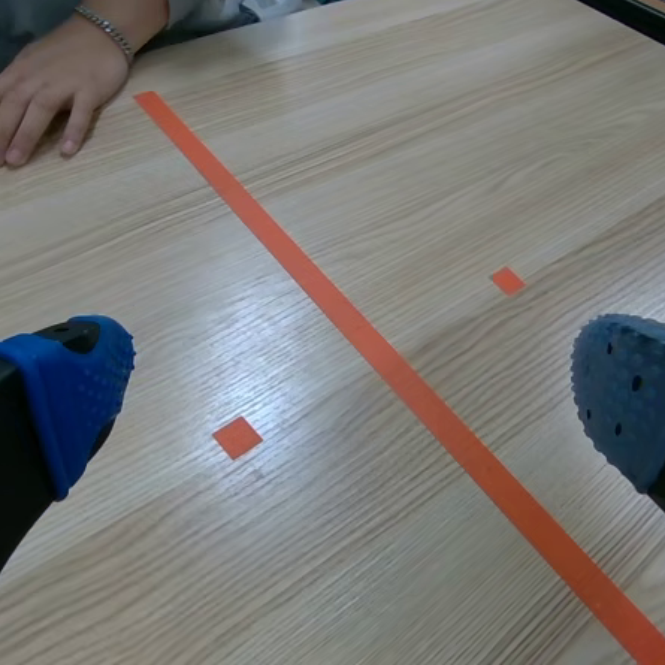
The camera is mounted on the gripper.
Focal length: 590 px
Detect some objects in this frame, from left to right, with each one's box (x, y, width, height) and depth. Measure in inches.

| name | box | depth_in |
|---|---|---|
| orange tape square | [212, 417, 51, 43] | 12.6 |
| orange tape square | [492, 267, 34, 29] | 16.0 |

